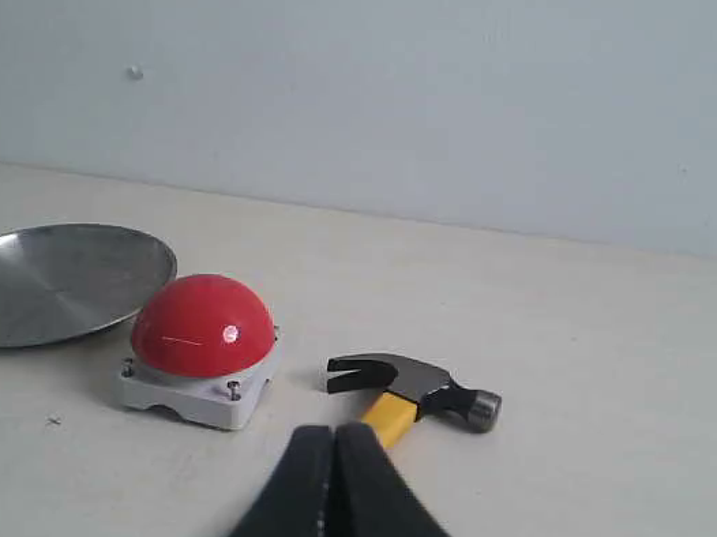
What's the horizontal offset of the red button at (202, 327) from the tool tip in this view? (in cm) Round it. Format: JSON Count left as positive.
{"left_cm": 7}
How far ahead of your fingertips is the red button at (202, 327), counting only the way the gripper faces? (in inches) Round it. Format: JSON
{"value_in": 11}
